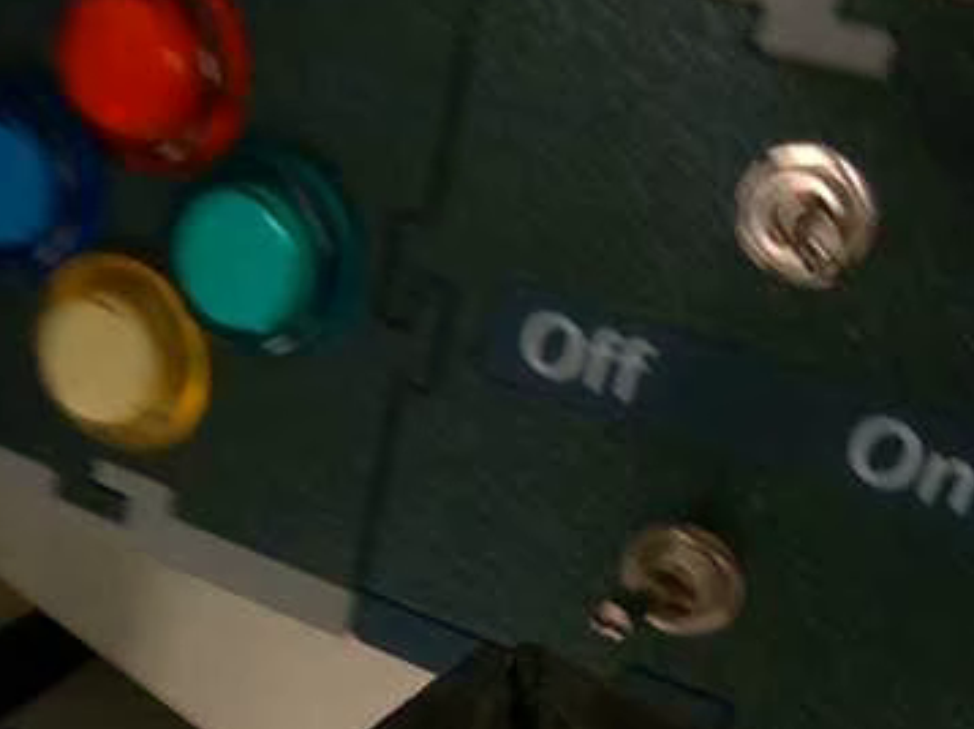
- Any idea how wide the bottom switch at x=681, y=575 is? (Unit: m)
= 0.019
